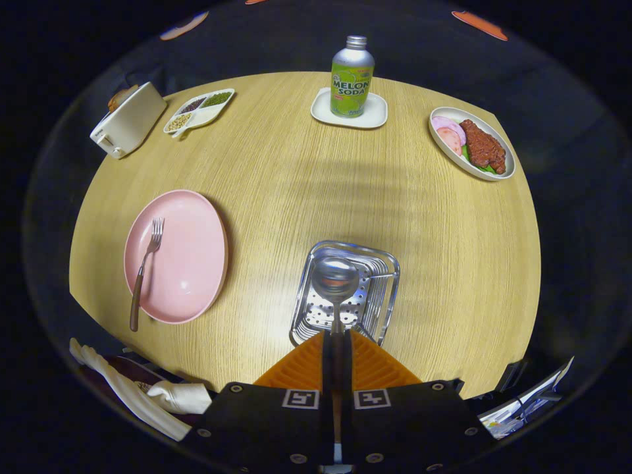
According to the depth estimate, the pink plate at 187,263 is 262 mm from the camera.
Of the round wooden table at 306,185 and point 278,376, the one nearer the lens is point 278,376.
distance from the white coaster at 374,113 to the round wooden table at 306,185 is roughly 213 mm
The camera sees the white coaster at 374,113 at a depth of 322 mm.
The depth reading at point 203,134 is 341 mm.
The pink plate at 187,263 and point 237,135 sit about 261 mm from each other.
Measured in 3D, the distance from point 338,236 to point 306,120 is 249 mm.
